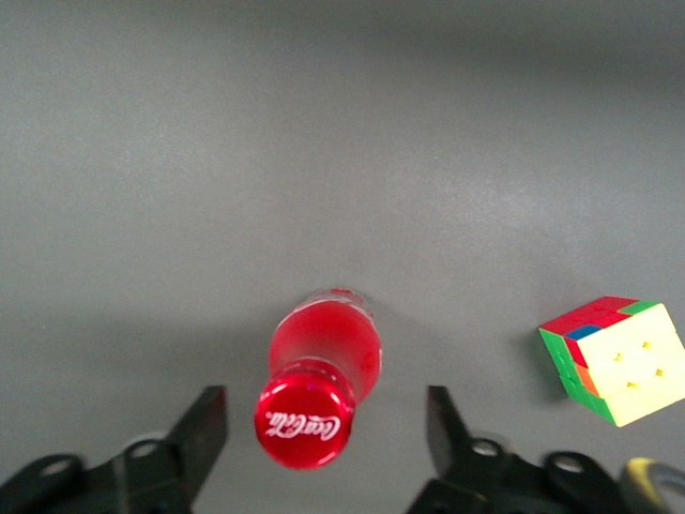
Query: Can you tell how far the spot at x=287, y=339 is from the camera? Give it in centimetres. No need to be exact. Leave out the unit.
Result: 17
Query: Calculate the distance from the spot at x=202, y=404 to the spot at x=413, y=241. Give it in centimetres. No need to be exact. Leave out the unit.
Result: 20
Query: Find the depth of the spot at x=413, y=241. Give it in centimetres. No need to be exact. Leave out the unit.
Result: 30
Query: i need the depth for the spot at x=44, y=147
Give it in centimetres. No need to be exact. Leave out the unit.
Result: 30
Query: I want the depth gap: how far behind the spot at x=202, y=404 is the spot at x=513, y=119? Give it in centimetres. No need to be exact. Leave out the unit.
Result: 17
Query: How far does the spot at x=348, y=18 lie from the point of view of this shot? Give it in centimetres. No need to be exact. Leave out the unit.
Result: 30
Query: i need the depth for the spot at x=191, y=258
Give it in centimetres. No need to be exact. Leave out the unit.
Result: 30
